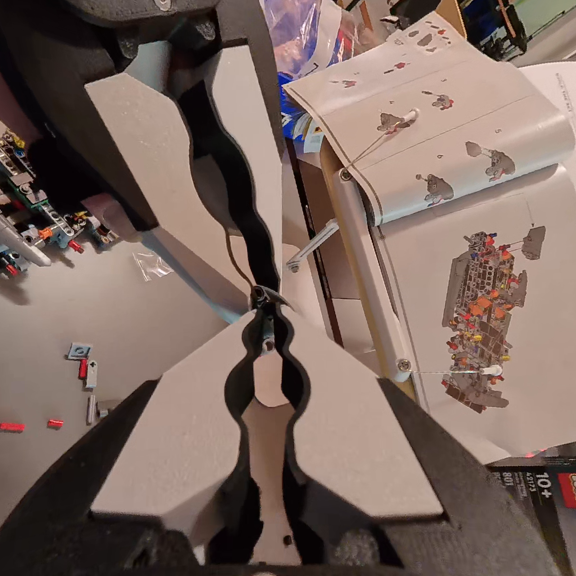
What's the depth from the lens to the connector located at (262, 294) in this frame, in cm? Looks like 15.4 centimetres.
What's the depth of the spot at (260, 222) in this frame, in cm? Looks like 15.2 centimetres.
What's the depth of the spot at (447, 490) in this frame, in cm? Looks like 6.4 centimetres.
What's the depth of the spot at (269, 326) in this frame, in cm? Looks like 13.8 centimetres.
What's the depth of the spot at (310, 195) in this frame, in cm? Looks like 66.4 centimetres.
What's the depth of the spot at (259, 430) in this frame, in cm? Looks like 40.3 centimetres.
